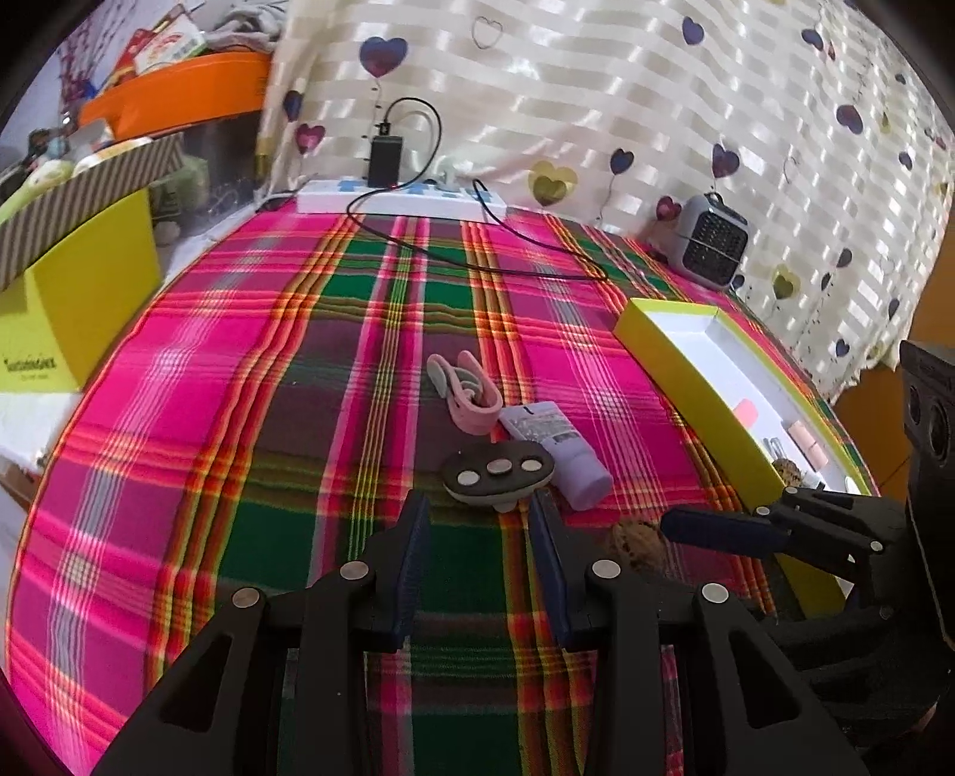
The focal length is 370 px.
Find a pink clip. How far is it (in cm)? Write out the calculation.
Location: (476, 402)
Edges: (447, 401), (488, 378)
Apparent span = sqrt((488 - 447)^2 + (401 - 378)^2) = 47 px
Actual span ≈ 2.4 cm
Distance from the camera = focal length * actual span / apparent span = 370 * 2.4 / 47 = 18.9 cm
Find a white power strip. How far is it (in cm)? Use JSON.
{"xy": [419, 200], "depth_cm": 37.7}
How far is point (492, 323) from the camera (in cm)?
25.2
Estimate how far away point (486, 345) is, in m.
0.23
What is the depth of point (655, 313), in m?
0.28
